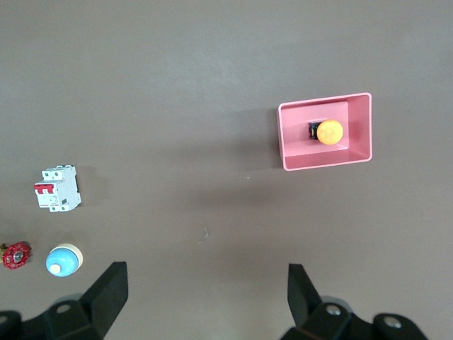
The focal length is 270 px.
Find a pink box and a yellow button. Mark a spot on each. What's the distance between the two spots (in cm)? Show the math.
Pink box: at (301, 152), depth ≈ 51.1 cm
Yellow button: at (329, 132), depth ≈ 42.0 cm
Offset across the image ≈ 3.1 cm
Depth offset = 51.1 - 42.0 = 9.1 cm
Straight-line distance = sqrt(offset across the image^2 + depth offset^2) = sqrt(3.1^2 + 9.1^2) = 9.6 cm
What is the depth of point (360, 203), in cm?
53.4
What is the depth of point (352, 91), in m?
0.485
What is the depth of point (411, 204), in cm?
53.4
